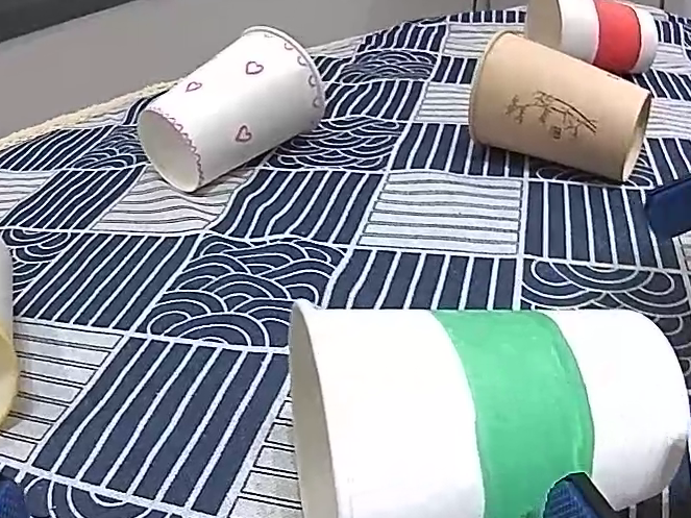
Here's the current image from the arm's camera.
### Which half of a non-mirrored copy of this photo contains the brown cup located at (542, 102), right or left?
right

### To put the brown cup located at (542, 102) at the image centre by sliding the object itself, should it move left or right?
left

